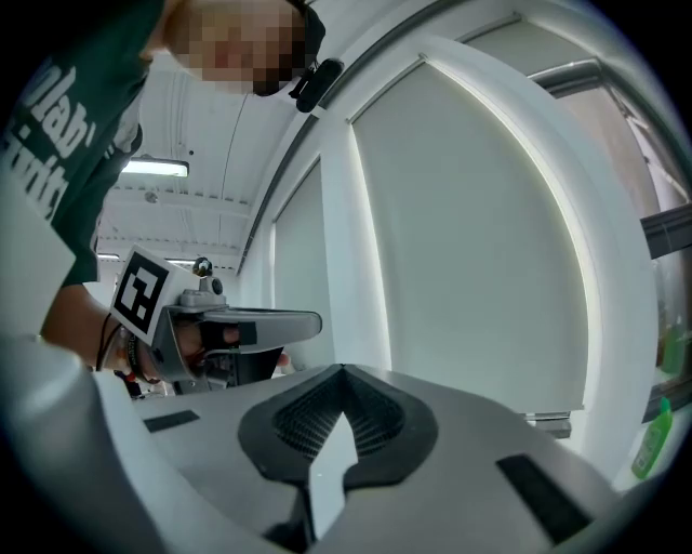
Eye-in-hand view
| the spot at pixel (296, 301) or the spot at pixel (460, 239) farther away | spot at pixel (296, 301) |
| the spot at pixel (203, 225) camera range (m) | 2.4 |
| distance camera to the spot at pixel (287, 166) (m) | 1.6 |
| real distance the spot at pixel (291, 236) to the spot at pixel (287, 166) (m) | 0.9 |
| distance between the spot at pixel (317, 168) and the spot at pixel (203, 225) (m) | 2.6 |
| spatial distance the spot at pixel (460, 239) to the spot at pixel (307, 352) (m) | 1.2 |
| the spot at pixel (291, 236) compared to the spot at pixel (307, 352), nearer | spot at pixel (307, 352) |
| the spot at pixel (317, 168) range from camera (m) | 1.3 |
